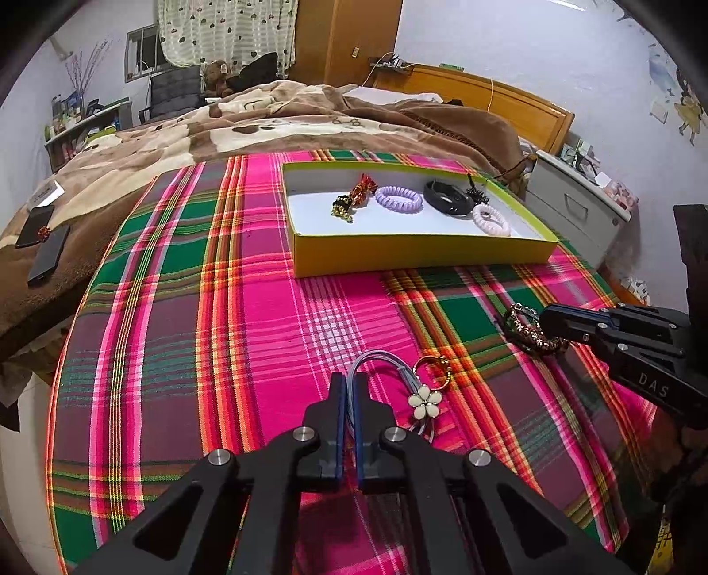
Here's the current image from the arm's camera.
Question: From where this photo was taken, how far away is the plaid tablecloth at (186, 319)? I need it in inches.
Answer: 5.8

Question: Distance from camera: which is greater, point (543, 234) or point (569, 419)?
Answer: point (543, 234)

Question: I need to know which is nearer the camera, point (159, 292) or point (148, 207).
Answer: point (159, 292)

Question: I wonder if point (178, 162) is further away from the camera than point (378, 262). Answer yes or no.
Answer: yes

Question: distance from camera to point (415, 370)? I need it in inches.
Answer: 5.7

